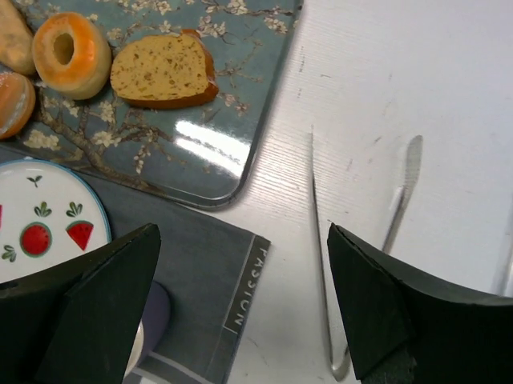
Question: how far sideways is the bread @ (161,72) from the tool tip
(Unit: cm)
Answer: 10.3 left

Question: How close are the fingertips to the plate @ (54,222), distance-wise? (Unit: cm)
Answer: 31.7

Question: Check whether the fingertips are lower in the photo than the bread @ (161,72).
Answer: yes

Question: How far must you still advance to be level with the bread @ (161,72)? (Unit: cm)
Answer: 24.9

